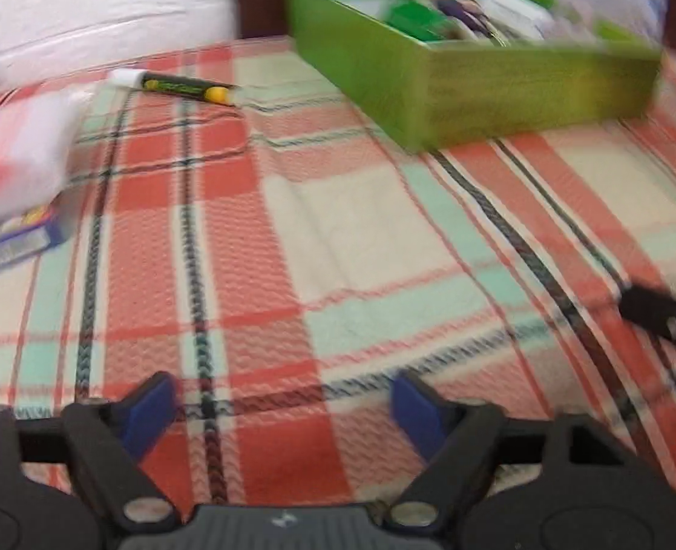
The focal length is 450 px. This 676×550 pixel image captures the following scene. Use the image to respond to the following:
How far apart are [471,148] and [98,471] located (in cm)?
25.6

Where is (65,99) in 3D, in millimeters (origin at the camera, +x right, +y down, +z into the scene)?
(-164, -109, 225)

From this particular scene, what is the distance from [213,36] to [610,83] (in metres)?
0.38

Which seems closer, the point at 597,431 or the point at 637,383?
the point at 597,431

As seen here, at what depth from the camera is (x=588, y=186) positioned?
0.802 ft

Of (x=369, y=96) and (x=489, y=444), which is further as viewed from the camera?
(x=369, y=96)

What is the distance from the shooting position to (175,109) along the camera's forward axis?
291 mm

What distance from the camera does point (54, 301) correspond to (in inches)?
6.77

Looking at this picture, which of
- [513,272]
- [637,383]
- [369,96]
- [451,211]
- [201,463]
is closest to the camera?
[201,463]

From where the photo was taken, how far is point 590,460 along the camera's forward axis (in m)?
0.08

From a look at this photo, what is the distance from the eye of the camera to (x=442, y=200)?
0.734ft

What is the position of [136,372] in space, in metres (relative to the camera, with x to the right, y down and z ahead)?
(-0.074, 0.036, 0.153)

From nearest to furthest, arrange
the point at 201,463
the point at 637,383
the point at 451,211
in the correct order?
the point at 201,463 < the point at 637,383 < the point at 451,211

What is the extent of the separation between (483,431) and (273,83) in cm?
30.2

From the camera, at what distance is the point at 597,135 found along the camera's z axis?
0.29 meters

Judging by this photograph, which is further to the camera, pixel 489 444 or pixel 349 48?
pixel 349 48

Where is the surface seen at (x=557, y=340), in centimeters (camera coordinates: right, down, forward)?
(9.0, 2.6, 16.8)

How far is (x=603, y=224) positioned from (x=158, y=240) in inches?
9.22

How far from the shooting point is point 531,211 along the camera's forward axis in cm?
22.2

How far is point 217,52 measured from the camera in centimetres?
38.0

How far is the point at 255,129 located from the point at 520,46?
6.54 inches

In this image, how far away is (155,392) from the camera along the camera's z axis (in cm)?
12.0

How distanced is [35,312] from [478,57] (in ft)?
0.83
